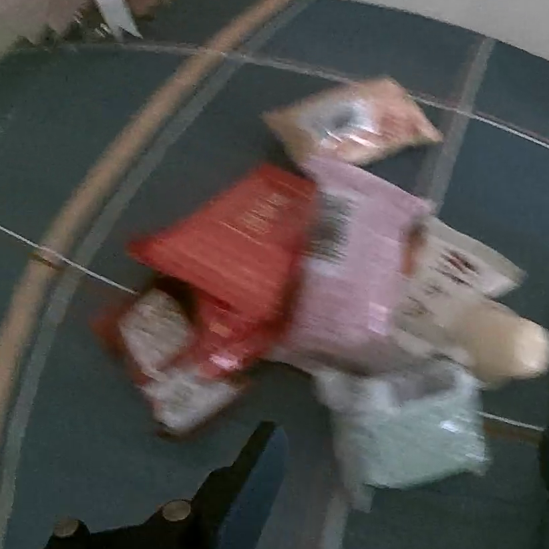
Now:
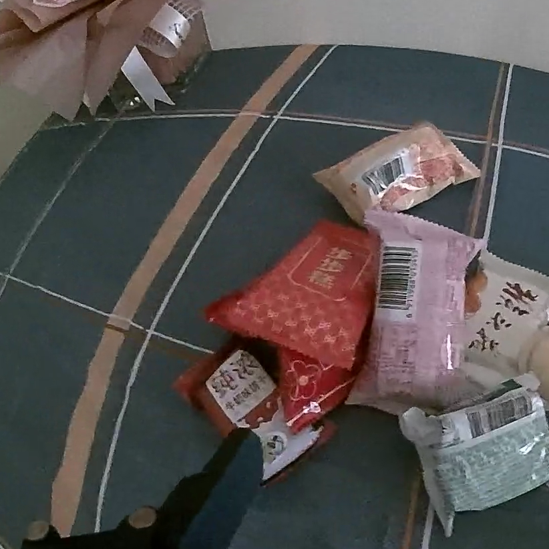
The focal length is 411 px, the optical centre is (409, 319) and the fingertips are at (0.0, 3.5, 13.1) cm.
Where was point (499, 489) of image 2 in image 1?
[420, 466]
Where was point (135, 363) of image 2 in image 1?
[58, 299]
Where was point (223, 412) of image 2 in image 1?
[136, 356]
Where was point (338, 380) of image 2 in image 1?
[256, 332]
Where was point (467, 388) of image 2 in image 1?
[392, 355]
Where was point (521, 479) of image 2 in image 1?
[445, 458]
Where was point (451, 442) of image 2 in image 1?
[372, 412]
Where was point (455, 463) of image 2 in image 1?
[375, 435]
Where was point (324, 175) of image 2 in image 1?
[273, 117]
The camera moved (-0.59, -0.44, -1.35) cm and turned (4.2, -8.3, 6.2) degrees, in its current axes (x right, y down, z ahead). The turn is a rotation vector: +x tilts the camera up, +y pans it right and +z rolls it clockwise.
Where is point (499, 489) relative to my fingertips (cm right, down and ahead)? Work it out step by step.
In image 1: (420, 466)
Lens distortion: too large to triangulate
Estimated depth ≈ 17.9 cm
Right of the camera ≈ 4.2 cm
Down from the camera ≈ 8.0 cm
From the fingertips = (right, down, depth) − fingertips = (4.2, 8.0, 17.9) − (0.0, 3.5, 13.1) = (4.2, 4.5, 4.8) cm
If I closed now, would that point be between the fingertips? no
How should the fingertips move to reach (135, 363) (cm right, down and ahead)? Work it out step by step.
In image 1: (58, 299)
Lens distortion: too large to triangulate
Estimated depth ≈ 22.7 cm
Right of the camera ≈ -18.2 cm
Down from the camera ≈ 2.9 cm
From the fingertips = (right, down, depth) − fingertips = (-18.2, 2.9, 22.7) − (0.0, 3.5, 13.1) = (-18.2, -0.6, 9.6) cm
If I closed now, would that point be between the fingertips? no
